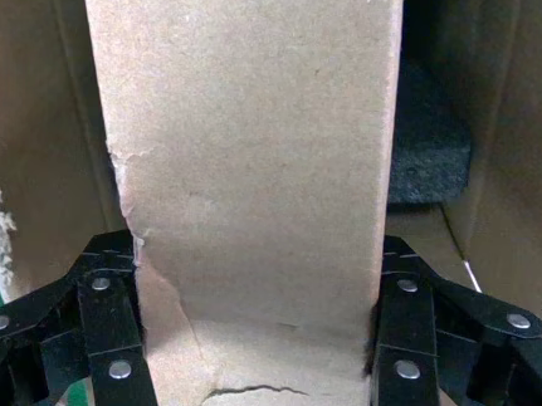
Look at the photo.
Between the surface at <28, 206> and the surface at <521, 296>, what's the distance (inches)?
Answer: 11.6 in.
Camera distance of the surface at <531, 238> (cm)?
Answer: 33.7 cm.
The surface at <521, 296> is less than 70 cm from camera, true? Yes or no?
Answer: Yes.
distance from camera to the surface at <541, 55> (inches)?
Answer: 12.5 in.
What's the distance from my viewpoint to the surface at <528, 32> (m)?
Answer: 0.329 m.
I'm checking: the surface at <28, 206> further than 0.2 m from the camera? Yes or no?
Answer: Yes.
